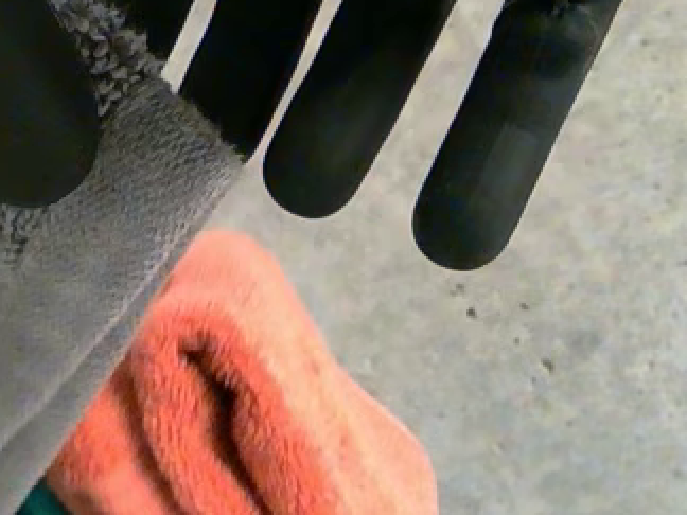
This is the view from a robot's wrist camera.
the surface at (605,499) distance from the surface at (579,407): 3 in
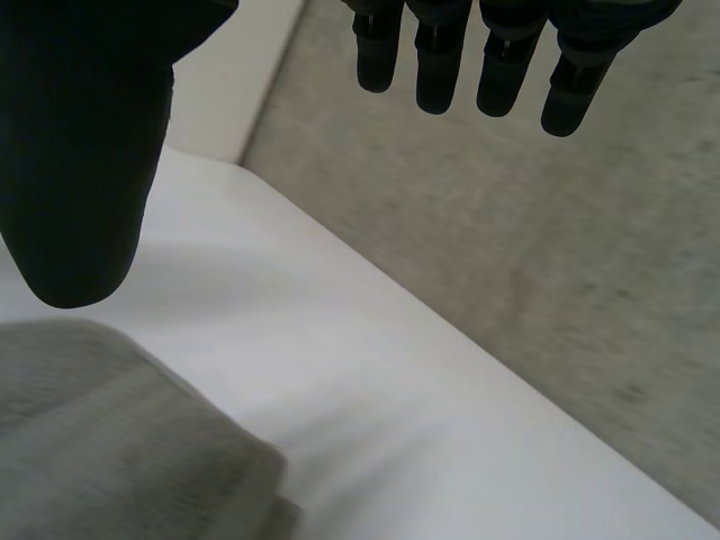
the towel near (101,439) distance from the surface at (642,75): 25 in
